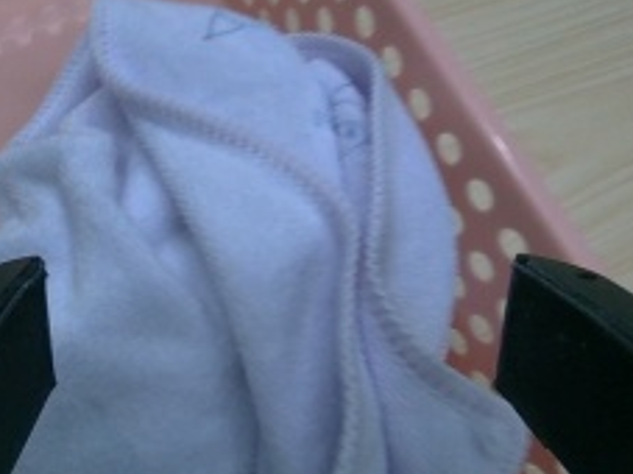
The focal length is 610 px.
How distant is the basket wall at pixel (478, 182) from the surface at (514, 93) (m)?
0.126 m
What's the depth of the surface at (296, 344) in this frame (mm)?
113 mm
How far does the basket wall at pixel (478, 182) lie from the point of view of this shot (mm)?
164 mm
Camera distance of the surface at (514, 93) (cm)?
27.4 cm
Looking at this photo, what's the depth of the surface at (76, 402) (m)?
0.111 m
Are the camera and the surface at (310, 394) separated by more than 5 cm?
Yes
